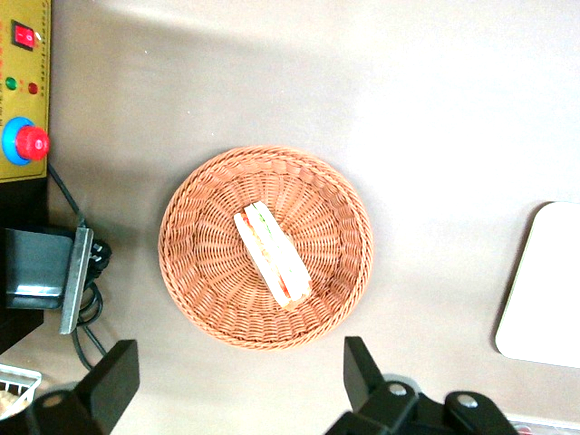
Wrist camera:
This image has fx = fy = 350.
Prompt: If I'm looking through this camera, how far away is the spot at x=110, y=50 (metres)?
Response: 0.472 meters

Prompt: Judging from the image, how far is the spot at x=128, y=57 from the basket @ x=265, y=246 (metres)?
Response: 0.318 meters

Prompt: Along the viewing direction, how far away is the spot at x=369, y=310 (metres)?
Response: 0.565 meters

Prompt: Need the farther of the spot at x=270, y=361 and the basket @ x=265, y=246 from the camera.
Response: the spot at x=270, y=361

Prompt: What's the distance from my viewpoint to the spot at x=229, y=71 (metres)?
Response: 0.483 meters

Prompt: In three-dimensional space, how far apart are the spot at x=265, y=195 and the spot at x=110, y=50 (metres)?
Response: 0.286 meters

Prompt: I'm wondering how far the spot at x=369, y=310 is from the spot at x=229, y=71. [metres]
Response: 0.416 meters

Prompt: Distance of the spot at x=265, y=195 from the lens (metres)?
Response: 0.504 meters

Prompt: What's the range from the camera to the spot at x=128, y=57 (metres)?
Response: 0.475 meters

